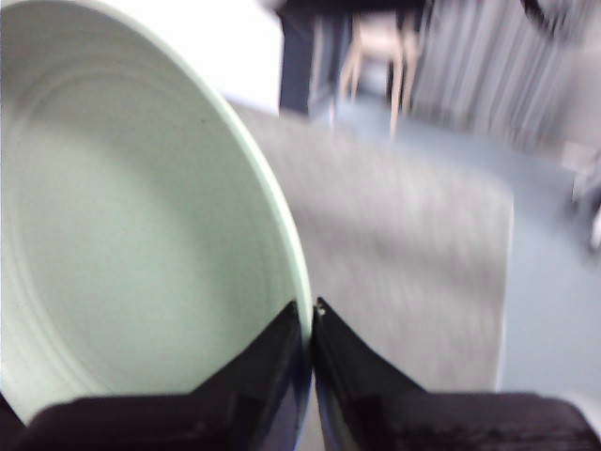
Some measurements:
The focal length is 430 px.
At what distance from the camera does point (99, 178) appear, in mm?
about 166 mm

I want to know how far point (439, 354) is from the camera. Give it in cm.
about 44.5 cm

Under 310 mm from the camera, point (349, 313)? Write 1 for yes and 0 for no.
0

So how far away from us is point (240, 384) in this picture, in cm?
about 8.2 cm

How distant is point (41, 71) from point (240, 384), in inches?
about 5.4 in

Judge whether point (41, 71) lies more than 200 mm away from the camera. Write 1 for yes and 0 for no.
0

